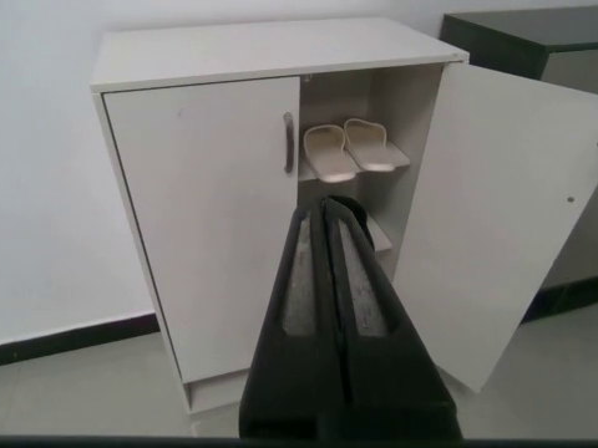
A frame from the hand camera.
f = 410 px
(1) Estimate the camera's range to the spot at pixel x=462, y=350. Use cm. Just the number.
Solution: 81
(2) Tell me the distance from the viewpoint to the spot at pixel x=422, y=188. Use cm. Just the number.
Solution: 72
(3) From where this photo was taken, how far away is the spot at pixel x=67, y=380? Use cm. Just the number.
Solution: 96
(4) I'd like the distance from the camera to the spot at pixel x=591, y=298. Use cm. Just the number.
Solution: 123
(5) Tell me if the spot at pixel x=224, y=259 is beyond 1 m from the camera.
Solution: no
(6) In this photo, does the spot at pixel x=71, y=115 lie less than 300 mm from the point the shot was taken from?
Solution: no
